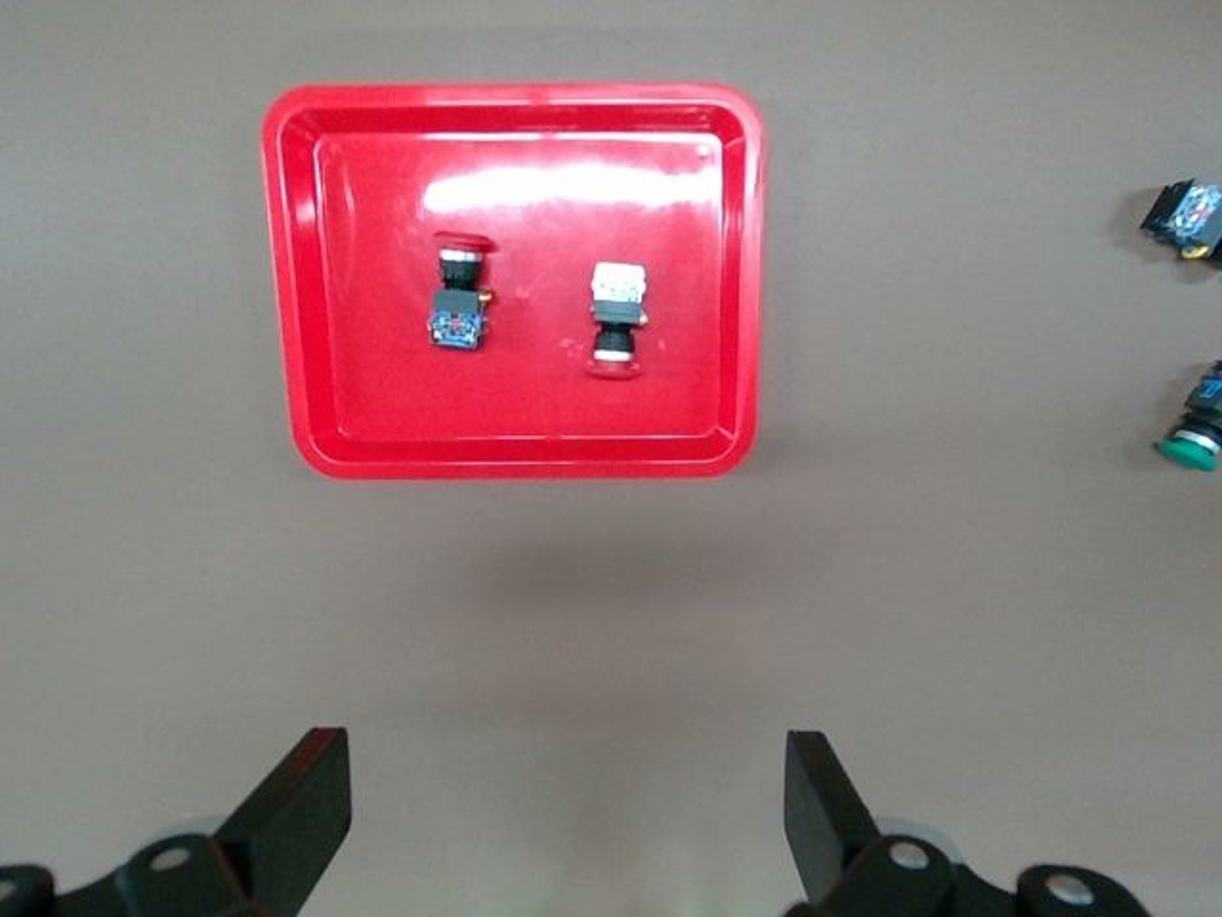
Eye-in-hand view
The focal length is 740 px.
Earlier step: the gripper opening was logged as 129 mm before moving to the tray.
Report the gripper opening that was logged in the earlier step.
129 mm
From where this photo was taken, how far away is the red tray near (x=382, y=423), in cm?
55.4 cm
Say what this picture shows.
It shows a robot gripper's view of a grey surface with a red tray holding two push-button switches, and more parts at the right edge.
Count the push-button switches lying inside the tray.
There are two push-button switches inside the tray.
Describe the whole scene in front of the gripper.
A red rectangular tray sits on a plain grey surface with two red-capped push-button switches lying in it. Two more switch-like parts are partly visible at the right edge, one of them with a green cap. Two black gripper fingers reach in from the bottom of the view.
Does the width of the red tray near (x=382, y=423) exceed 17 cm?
Yes
